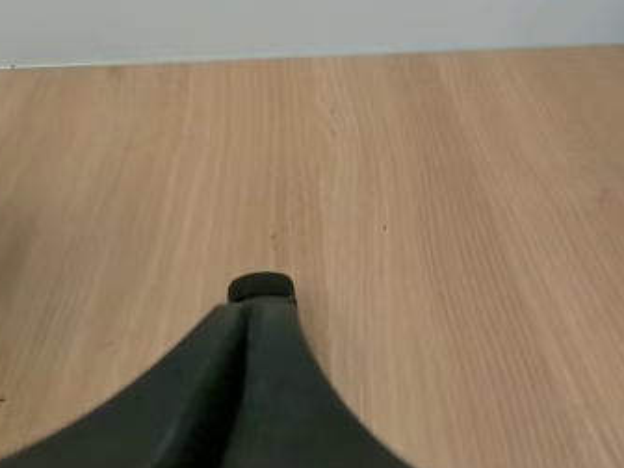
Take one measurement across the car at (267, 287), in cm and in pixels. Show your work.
Real size ≈ 2.6 cm
Opposite edges: (229, 286), (294, 288)
Size in the image = sqrt((294 - 229)^2 + (288 - 286)^2) = 65 px
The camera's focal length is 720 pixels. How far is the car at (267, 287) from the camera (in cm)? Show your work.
Distance from the camera = focal length * real size / size in the image = 720 * 2.6 / 65 = 28.8 cm
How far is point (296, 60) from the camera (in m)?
0.483
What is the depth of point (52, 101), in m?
0.444
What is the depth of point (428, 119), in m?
0.419
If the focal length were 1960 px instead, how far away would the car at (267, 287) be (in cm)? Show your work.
Distance from the camera = focal length * real size / size in the image = 1960 * 2.6 / 65 = 78.4 cm
